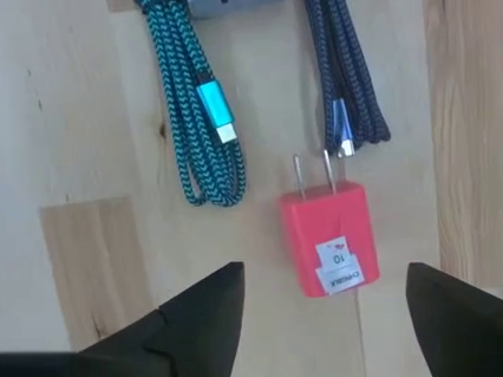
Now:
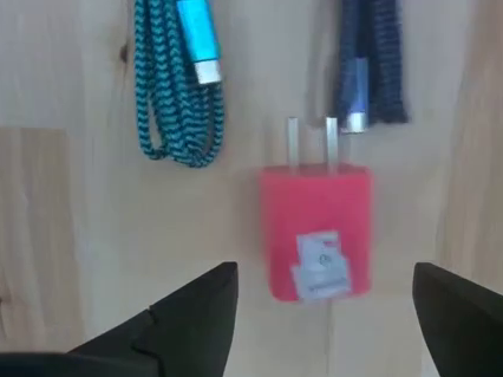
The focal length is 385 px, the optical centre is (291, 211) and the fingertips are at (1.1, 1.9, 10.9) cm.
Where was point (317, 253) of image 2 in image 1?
[332, 255]
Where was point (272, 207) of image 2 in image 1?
[292, 226]
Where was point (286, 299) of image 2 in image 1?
[316, 296]
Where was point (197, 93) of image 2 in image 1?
[221, 150]
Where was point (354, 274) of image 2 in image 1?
[364, 267]
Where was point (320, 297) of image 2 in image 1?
[341, 289]
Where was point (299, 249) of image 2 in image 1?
[319, 255]
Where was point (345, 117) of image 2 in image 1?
[338, 146]
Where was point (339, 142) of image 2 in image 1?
[337, 165]
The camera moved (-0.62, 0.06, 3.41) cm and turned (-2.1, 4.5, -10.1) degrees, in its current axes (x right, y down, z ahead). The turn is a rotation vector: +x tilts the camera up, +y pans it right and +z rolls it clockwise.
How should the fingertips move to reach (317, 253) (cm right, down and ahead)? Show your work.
Same point in image 1: (332, 255)
Lens distortion: small, but the point shifts too little to triangulate reliably
Depth: about 11.2 cm
Right of the camera = (x - centre x) * depth / focal length = (317 - 291) * 11.2 / 385 = 0.8 cm
Down from the camera = (y - centre y) * depth / focal length = (253 - 211) * 11.2 / 385 = 1.2 cm
Offset = (right, down, depth) - fingertips = (0.8, 1.2, 11.2) - (1.1, 1.9, 10.9) = (-0.3, -0.7, 0.3) cm
Between the fingers? yes
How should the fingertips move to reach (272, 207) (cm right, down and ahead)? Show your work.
Same point in image 1: (292, 226)
Lens distortion: small
With the camera's turn undone = (292, 226) rotated by (2.1, -4.5, 10.1) degrees = (260, 209)
Parallax in x = 260 - 272 = -12 px
Pixels from centre = 260 - 291 = -31 px
Depth = (focal length * move right - pixels from centre * move ahead) / parallax = (385 * (-0.62) - (-31) * 3.41) / (-12) = (-238.7 - (-105.71)) / (-12) = -132.99 / (-12) = 11.1 cm
Right of the camera = (x - centre x) * depth / focal length = (272 - 291) * 11.1 / 385 = -0.5 cm
Down from the camera = (y - centre y) * depth / focal length = (207 - 211) * 11.1 / 385 = -0.1 cm
Offset = (right, down, depth) - fingertips = (-0.5, -0.1, 11.1) - (1.1, 1.9, 10.9) = (-1.6, -2.0, 0.2) cm
Between the fingers? maybe
